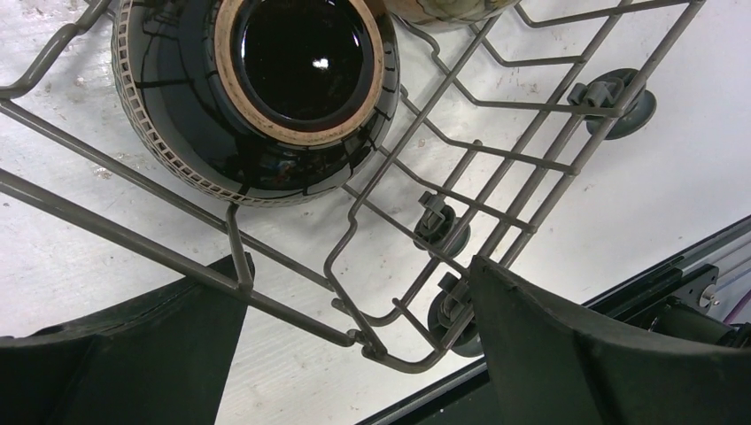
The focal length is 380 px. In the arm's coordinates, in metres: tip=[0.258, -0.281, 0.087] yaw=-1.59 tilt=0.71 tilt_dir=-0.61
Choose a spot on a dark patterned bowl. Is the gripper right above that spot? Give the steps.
Dark patterned bowl: pixel (257, 80)
Going straight down, the gripper lands at: (307, 209)
Error right in the image ≈ -0.034 m
Error up in the image ≈ 0.065 m
Image right, in the arm's axes = (cos(yaw), sin(yaw)) = (cos(-1.59), sin(-1.59)) = (-0.019, -1.000)
Image up, in the arm's axes = (-sin(yaw), cos(yaw)) = (1.000, -0.019)
Move = error right × image right + error up × image up = -0.034 × (-0.019, -1.000) + 0.065 × (1.000, -0.019) = (0.066, 0.033) m
Goal = tip + move = (0.258, -0.281) + (0.066, 0.033) = (0.324, -0.248) m
Length of the move = √(0.066² + 0.033²) = 0.074 m
Lined up (within 0.02 m)? 0.074 ≥ 0.02, so no
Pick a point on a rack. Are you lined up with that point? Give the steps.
Rack: pixel (603, 102)
Going straight down, the gripper lands at: (307, 209)
Error right in the image ≈ 0.104 m
Error up in the image ≈ 0.059 m
Image right, in the arm's axes = (cos(yaw), sin(yaw)) = (cos(-1.59), sin(-1.59)) = (-0.019, -1.000)
Image up, in the arm's axes = (-sin(yaw), cos(yaw)) = (1.000, -0.019)
Move = error right × image right + error up × image up = 0.104 × (-0.019, -1.000) + 0.059 × (1.000, -0.019) = (0.057, -0.105) m
Goal = tip + move = (0.258, -0.281) + (0.057, -0.105) = (0.315, -0.386) m
Length of the move = √(0.057² + (-0.105)²) = 0.119 m
Lined up (within 0.02 m)? 0.119 ≥ 0.02, so no
